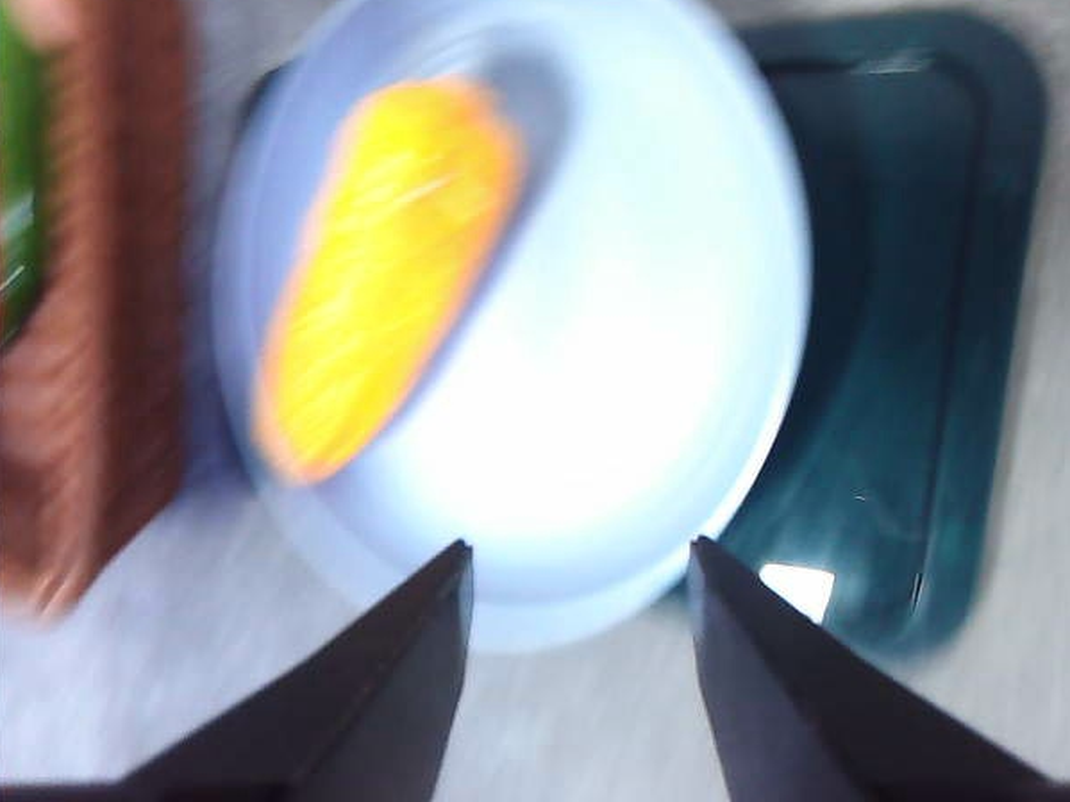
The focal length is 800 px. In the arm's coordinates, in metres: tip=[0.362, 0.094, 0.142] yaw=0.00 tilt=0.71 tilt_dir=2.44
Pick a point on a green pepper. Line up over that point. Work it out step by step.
Green pepper: pixel (18, 142)
Spot straight below the gripper: (802, 506)
Offset right in the image ≈ -0.310 m
Offset up in the image ≈ 0.136 m
Image right, in the arm's axes = (cos(yaw), sin(yaw)) = (cos(0.00), sin(0.00)) = (1.000, 0.000)
Image up, in the arm's axes = (-sin(yaw), cos(yaw)) = (0.000, 1.000)
Move = offset right · image right + offset up · image up = -0.310 · (1.000, 0.000) + 0.136 · (0.000, 1.000) = (-0.310, 0.136) m
Goal = tip + move = (0.362, 0.094) + (-0.310, 0.136) = (0.052, 0.230) m
Distance to move = √((-0.310)² + 0.136²) = 0.339 m
Lined up already (within 0.02 m)? 0.339 ≥ 0.02, so no
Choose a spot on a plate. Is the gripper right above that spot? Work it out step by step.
Plate: pixel (590, 426)
Spot straight below the gripper: (802, 506)
Offset right in the image ≈ -0.062 m
Offset up in the image ≈ 0.020 m
Image right, in the arm's axes = (cos(yaw), sin(yaw)) = (cos(0.00), sin(0.00)) = (1.000, 0.000)
Image up, in the arm's axes = (-sin(yaw), cos(yaw)) = (0.000, 1.000)
Move = offset right · image right + offset up · image up = -0.062 · (1.000, 0.000) + 0.020 · (0.000, 1.000) = (-0.062, 0.020) m
Goal = tip + move = (0.362, 0.094) + (-0.062, 0.020) = (0.300, 0.114) m
Distance to move = √((-0.062)² + 0.020²) = 0.065 m
Lined up (within 0.02 m)? 0.065 ≥ 0.02, so no
